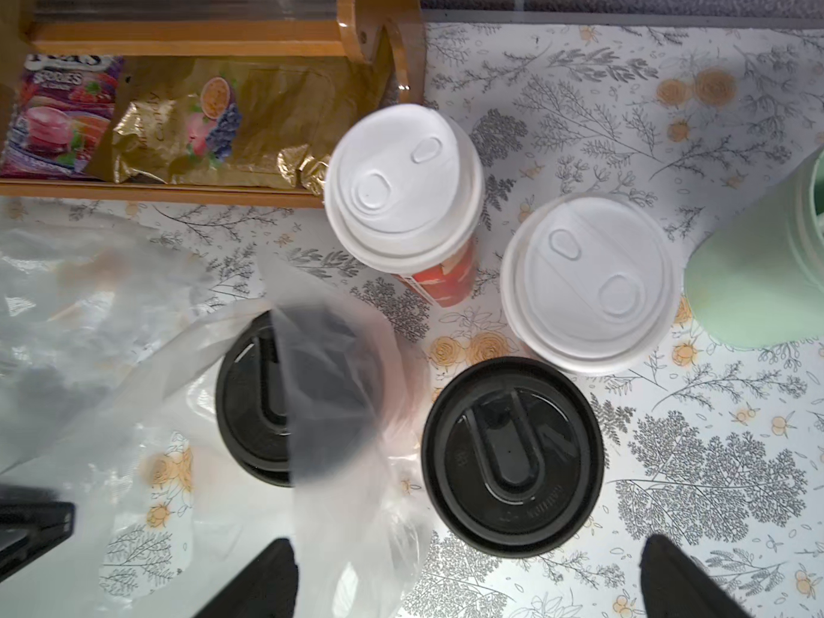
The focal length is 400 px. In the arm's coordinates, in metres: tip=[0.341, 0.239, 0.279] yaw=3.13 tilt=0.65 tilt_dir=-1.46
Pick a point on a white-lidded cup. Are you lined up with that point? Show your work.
White-lidded cup: at (592, 265)
Spot straight below the gripper: (483, 487)
Offset right in the image ≈ 0.052 m
Offset up in the image ≈ 0.099 m
Image right, in the arm's axes = (cos(yaw), sin(yaw)) = (cos(3.13), sin(3.13)) = (-1.000, 0.012)
Image up, in the arm's axes = (-sin(yaw), cos(yaw)) = (-0.012, -1.000)
Move = offset right × image right + offset up × image up = 0.052 × (-1.000, 0.012) + 0.099 × (-0.012, -1.000) = (-0.053, -0.098) m
Target = tip + move = (0.341, 0.239) + (-0.053, -0.098) = (0.288, 0.141) m
Length of the move = √((-0.053)² + (-0.098)²) = 0.111 m
Lined up (within 0.02 m)? 0.111 ≥ 0.02, so no
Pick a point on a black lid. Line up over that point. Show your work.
Black lid: at (512, 437)
Spot straight below the gripper: (483, 487)
Offset right in the image ≈ 0.013 m
Offset up in the image ≈ 0.021 m
Image right, in the arm's axes = (cos(yaw), sin(yaw)) = (cos(3.13), sin(3.13)) = (-1.000, 0.012)
Image up, in the arm's axes = (-sin(yaw), cos(yaw)) = (-0.012, -1.000)
Move = offset right × image right + offset up × image up = 0.013 × (-1.000, 0.012) + 0.021 × (-0.012, -1.000) = (-0.013, -0.021) m
Target = tip + move = (0.341, 0.239) + (-0.013, -0.021) = (0.328, 0.218) m
Length of the move = √((-0.013)² + (-0.021)²) = 0.025 m
Already lined up (within 0.02 m)? 0.025 ≥ 0.02, so no
